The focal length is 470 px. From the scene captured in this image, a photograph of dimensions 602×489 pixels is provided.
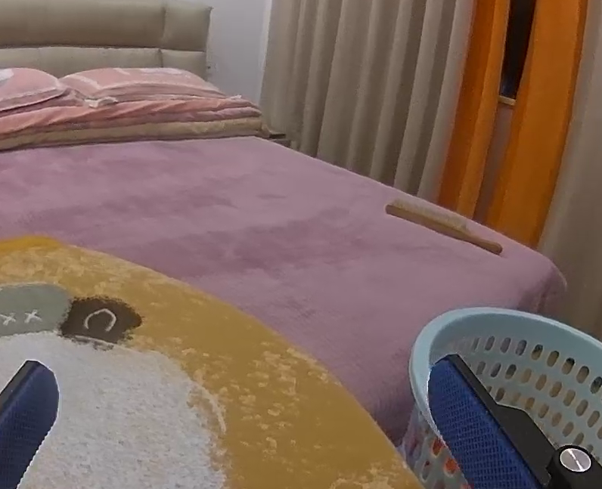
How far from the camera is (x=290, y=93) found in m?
2.593

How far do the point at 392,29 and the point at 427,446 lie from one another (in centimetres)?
208.6

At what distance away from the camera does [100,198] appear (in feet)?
3.361

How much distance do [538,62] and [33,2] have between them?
7.101 ft

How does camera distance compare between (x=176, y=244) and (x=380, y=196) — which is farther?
(x=380, y=196)

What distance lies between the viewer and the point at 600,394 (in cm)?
39.8

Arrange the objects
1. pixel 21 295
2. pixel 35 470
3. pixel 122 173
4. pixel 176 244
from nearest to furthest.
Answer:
pixel 35 470, pixel 21 295, pixel 176 244, pixel 122 173

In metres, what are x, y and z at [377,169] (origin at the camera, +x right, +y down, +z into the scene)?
(0.372, -0.359, 2.225)

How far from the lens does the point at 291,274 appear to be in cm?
83.7

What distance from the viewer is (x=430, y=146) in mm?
1974

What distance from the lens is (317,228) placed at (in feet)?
3.512

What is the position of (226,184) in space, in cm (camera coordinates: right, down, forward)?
(-20.7, -17.0, 128.8)

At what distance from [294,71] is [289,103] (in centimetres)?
19.0

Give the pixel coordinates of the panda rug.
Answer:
(63, 415)

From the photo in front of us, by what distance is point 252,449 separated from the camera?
219 millimetres

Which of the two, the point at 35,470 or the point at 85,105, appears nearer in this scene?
the point at 35,470

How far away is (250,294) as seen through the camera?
0.746m

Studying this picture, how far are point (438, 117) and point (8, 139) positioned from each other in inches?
66.65
